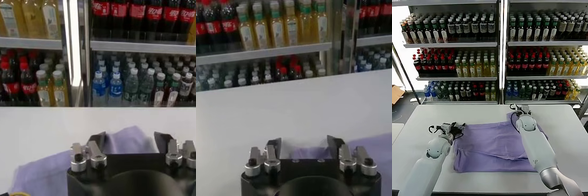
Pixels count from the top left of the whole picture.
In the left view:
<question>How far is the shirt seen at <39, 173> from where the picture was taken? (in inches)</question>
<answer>7.4</answer>
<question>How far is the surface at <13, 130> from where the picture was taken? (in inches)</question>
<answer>9.4</answer>
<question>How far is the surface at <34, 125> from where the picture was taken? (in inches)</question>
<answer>9.6</answer>
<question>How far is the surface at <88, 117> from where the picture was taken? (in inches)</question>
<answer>10.1</answer>
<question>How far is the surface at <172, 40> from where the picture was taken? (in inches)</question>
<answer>29.2</answer>
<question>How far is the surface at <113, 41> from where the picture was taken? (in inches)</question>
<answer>28.7</answer>
